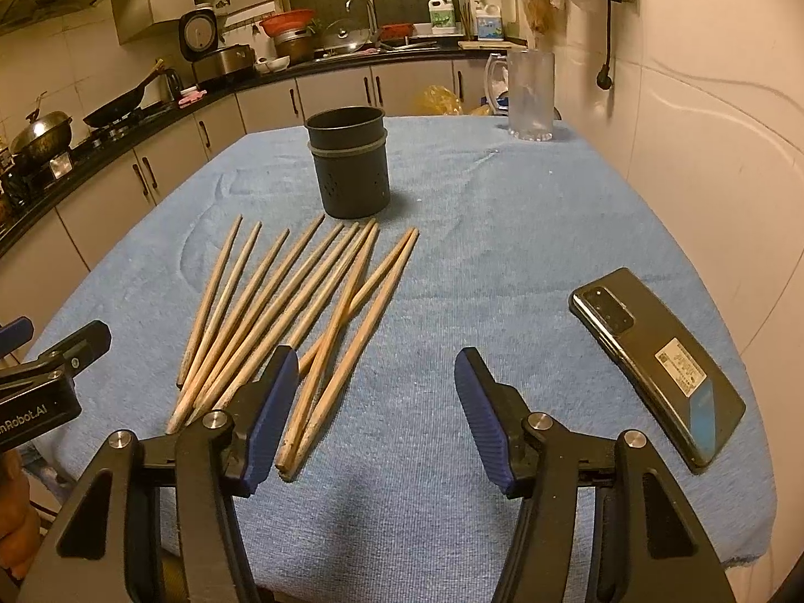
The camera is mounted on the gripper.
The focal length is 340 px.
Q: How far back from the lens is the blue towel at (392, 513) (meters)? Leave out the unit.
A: 0.132
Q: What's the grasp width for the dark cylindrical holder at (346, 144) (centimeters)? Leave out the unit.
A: 7.0
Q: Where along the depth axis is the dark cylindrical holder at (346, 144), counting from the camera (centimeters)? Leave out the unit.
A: 29.7
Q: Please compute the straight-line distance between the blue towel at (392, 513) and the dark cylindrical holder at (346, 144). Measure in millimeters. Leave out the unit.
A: 283
